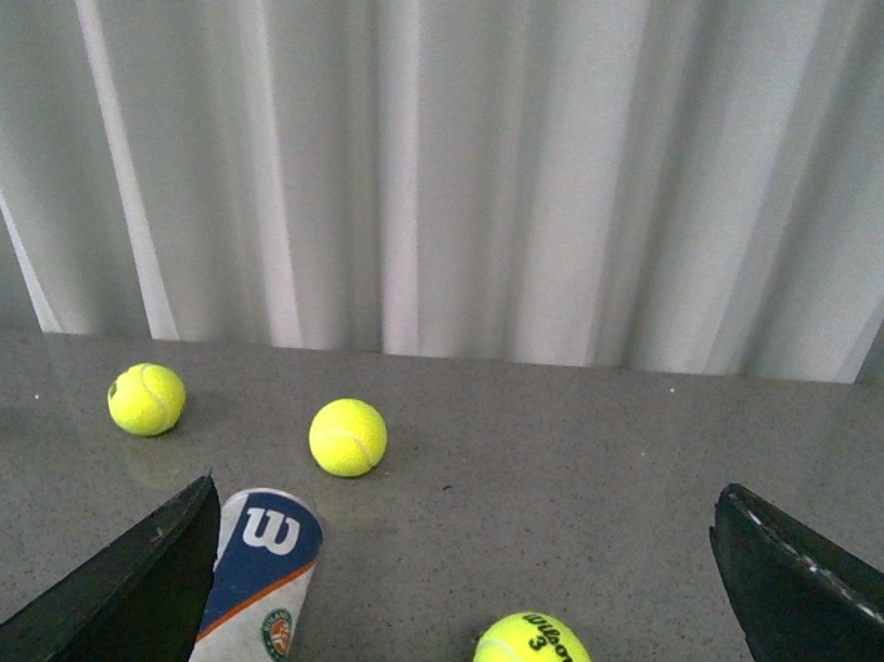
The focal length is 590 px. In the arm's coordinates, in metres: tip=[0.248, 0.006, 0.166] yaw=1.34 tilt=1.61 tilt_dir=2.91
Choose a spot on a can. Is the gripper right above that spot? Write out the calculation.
Can: pixel (252, 607)
Where the gripper would land: below the picture
Offset right in the picture: about -0.102 m
Offset up in the picture: about 0.156 m
Picture right, in the arm's axes = (cos(yaw), sin(yaw)) = (cos(1.34), sin(1.34)) = (0.229, 0.973)
Picture up, in the arm's axes = (-sin(yaw), cos(yaw)) = (-0.973, 0.229)
Move = offset right * picture right + offset up * picture up = -0.102 * (0.229, 0.973) + 0.156 * (-0.973, 0.229) = (-0.175, -0.064) m
Target = tip + move = (0.248, 0.006) + (-0.175, -0.064) = (0.073, -0.058) m
Distance to move = sqrt((-0.175)^2 + (-0.064)^2) = 0.186 m
Lined up (within 0.02 m)? 0.186 >= 0.02, so no
